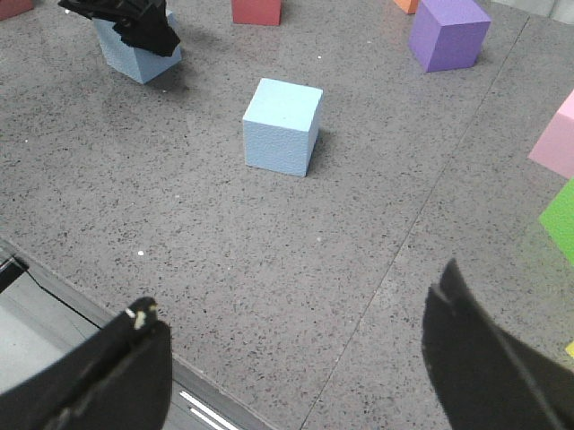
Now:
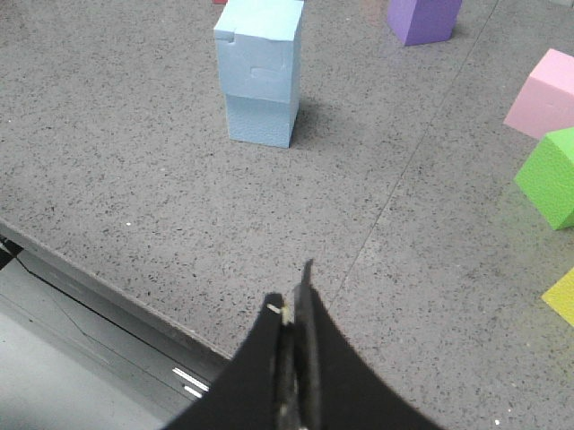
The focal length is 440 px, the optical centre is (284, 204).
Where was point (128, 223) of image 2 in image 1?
[140, 252]
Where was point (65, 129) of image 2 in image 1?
[81, 151]
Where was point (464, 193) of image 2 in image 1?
[485, 232]
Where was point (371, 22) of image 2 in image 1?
[393, 46]
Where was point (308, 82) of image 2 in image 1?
[326, 108]
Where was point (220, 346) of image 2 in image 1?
[228, 389]
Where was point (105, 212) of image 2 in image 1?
[117, 240]
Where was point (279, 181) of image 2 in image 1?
[294, 212]
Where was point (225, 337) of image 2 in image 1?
[234, 379]
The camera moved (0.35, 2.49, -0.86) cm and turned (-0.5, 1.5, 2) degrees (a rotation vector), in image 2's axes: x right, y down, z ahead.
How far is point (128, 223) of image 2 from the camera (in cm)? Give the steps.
Same point in image 1: (140, 252)
Lens distortion: small
Without the rotation = (140, 252) rotated by (0.5, -1.5, -2) degrees = (129, 254)
Disparity in y = 254 − 223 = 31 px
Pixels from centre = 254 − 204 = 50 px
Depth = (focal length × move down − pixels from centre × move ahead) ÷ disparity = (440 × 2.49 − 50 × (-0.86)) ÷ 31 = (1095.6 − (-43)) ÷ 31 = 1138.6 ÷ 31 = 36.7 cm
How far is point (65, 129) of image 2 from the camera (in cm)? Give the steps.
Same point in image 1: (81, 151)
Lens distortion: small
Without the rotation = (81, 151) rotated by (0.5, -1.5, -2) degrees = (65, 154)
Disparity in y = 154 − 129 = 25 px
Pixels from centre = 154 − 204 = -50 px
Depth = (focal length × move down − pixels from centre × move ahead) ÷ disparity = (440 × 2.49 − (-50) × (-0.86)) ÷ 25 = (1095.6 − 43) ÷ 25 = 1052.6 ÷ 25 = 42.1 cm
